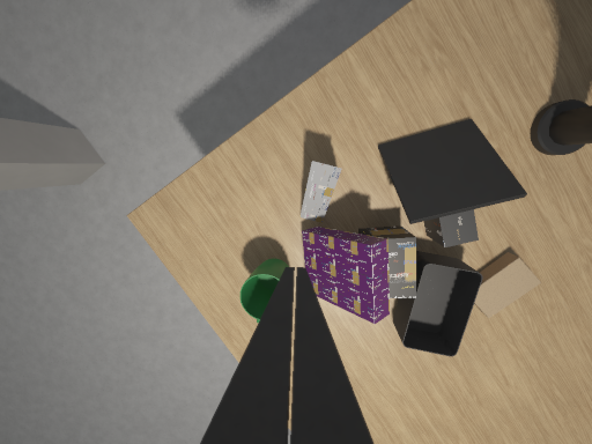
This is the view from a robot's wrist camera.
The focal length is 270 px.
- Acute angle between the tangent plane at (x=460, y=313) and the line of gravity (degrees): 0 degrees
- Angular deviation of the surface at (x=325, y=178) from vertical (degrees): 44 degrees
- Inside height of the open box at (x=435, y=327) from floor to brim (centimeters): 7.1 cm
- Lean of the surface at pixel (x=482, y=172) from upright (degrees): 48 degrees
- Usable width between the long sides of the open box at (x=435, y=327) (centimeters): 9.8 cm
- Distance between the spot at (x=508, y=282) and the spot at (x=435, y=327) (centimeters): 16.5 cm
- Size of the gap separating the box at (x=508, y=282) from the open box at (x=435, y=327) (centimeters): 0.9 cm
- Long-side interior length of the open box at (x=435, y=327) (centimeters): 16.9 cm
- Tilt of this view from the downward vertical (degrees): 13 degrees
